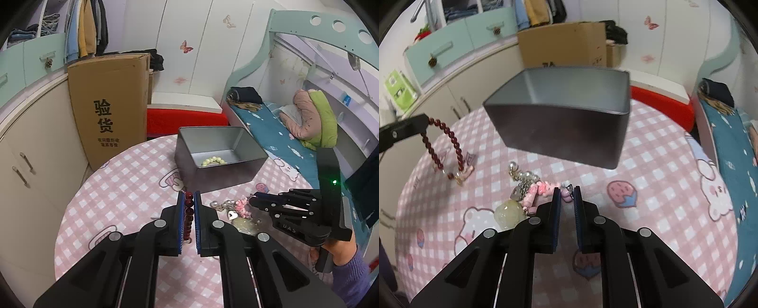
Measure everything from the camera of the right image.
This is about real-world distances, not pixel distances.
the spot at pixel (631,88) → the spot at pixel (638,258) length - 113.4 centimetres
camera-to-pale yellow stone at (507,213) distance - 11.9 centimetres
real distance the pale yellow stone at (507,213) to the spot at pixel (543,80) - 17.5 centimetres
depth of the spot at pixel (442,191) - 15.1 centimetres
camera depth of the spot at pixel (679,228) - 9.5 centimetres
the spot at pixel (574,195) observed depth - 10.7 centimetres
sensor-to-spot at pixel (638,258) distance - 5.4 centimetres
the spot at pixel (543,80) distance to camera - 18.6 centimetres
